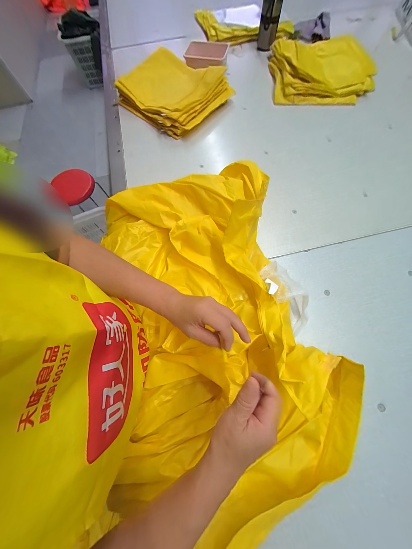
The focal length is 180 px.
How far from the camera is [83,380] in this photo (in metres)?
0.181

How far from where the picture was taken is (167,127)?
614 mm

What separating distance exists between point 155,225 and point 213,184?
0.183m

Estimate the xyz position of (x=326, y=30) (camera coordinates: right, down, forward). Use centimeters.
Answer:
(56.0, -113.6, 83.2)

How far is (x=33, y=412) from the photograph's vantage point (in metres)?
0.147

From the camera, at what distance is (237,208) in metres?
0.356

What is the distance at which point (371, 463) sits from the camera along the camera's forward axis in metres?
0.332

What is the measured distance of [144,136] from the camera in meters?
0.644

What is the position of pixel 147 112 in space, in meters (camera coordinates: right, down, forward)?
(-0.208, -0.580, 0.638)

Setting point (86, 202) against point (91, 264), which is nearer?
point (91, 264)

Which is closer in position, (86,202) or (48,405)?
(48,405)

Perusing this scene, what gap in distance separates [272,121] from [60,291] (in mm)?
843

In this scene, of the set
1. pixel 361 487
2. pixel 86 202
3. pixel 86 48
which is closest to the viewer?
pixel 361 487

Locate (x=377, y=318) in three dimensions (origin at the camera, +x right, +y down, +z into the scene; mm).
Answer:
(392, 101, 409)

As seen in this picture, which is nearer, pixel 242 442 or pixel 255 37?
pixel 242 442

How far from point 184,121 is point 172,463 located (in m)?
0.880

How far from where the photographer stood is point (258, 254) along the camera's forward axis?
0.440 metres

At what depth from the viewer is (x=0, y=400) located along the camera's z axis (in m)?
0.126

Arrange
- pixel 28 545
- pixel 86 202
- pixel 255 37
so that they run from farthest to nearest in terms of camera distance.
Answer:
1. pixel 86 202
2. pixel 255 37
3. pixel 28 545

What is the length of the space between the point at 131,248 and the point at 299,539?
0.635 meters

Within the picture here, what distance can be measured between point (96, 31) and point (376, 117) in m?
2.331

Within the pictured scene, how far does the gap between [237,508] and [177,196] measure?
65.4 centimetres

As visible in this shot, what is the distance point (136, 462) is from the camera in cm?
30.7
